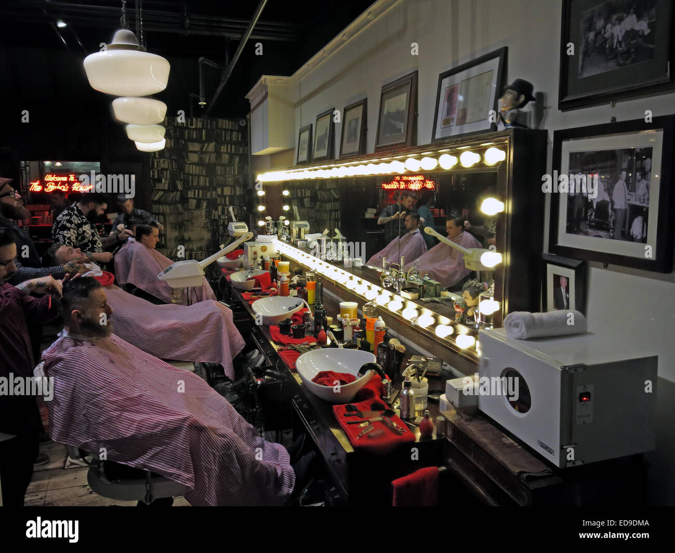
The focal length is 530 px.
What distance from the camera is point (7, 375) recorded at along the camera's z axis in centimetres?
249

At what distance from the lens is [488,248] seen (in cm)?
217

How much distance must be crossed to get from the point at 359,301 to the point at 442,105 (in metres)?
1.59

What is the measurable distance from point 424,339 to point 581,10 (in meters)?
1.72

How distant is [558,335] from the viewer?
1.68 meters

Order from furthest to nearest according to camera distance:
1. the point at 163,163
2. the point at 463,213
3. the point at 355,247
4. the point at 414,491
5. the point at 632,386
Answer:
the point at 163,163 > the point at 355,247 > the point at 463,213 > the point at 414,491 > the point at 632,386

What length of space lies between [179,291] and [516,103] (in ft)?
11.7

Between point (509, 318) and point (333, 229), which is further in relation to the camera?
point (333, 229)

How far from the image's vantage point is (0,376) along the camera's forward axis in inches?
96.9

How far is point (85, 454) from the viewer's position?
2.29m

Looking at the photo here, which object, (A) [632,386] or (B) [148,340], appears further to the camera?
(B) [148,340]

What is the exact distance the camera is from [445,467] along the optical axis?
1939mm

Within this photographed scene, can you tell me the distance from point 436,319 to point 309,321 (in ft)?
3.84

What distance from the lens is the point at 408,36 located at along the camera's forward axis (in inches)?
118

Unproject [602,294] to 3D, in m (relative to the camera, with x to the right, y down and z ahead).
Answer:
(0.87, 0.06, 1.74)

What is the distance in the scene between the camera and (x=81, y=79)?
8133 millimetres

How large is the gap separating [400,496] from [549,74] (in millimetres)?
1589

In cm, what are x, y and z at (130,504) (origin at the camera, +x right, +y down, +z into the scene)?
(-120, 132, 304)

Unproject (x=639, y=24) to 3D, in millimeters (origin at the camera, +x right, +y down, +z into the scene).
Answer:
(865, -720, 1505)

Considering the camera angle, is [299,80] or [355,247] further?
[299,80]

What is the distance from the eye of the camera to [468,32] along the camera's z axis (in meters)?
2.39

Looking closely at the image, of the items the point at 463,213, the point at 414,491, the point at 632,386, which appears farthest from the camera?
the point at 463,213

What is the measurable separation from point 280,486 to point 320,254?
2463 mm
